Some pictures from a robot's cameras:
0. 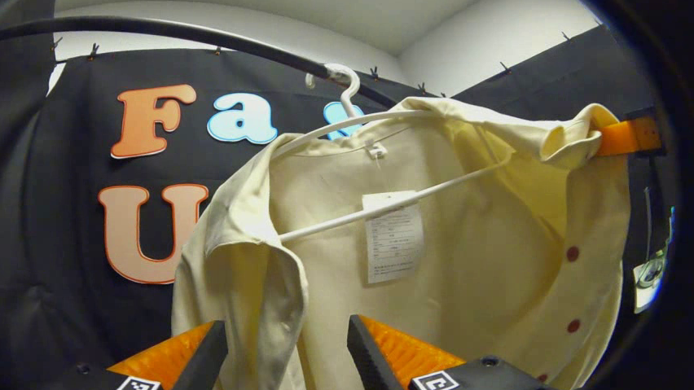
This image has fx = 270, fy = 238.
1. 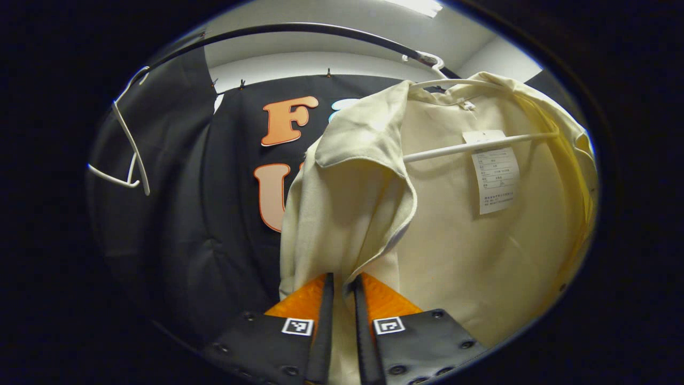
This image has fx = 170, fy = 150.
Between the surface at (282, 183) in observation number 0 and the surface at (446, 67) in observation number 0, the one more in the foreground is the surface at (282, 183) in observation number 0.
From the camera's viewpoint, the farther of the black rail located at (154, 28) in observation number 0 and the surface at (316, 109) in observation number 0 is the surface at (316, 109) in observation number 0.
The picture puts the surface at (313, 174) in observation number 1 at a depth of 133 mm.
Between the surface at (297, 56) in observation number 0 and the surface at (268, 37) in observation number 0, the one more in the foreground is the surface at (297, 56) in observation number 0.
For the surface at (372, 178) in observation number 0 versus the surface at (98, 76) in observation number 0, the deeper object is the surface at (98, 76) in observation number 0.
